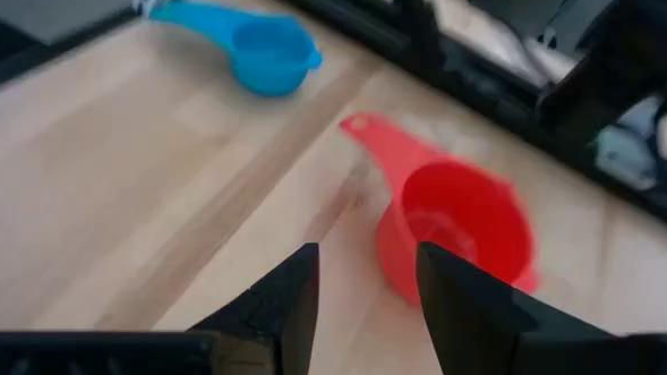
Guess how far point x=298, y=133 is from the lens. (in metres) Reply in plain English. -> The z-distance from the camera to point x=298, y=133 is 0.281 m.
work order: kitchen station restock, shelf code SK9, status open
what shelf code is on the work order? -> shelf code SK9
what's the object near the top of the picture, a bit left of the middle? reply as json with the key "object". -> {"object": "blue scoop or measuring cup"}
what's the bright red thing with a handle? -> it looks like a plastic measuring cup or scoop.
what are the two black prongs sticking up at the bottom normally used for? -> they're used for gripping and picking things up.
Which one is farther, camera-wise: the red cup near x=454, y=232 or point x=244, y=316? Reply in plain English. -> Of the red cup near x=454, y=232 and point x=244, y=316, the more remote from the camera is the red cup near x=454, y=232.
